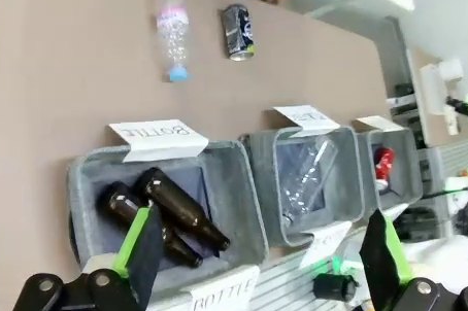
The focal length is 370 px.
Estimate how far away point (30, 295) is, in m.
0.087
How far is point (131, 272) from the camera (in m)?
0.109
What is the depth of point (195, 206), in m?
0.597
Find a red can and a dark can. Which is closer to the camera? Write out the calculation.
Red can: pixel (383, 157), depth ≈ 104.6 cm
Dark can: pixel (237, 25), depth ≈ 75.4 cm
Comparison: 75.4 < 104.6
Closer: dark can
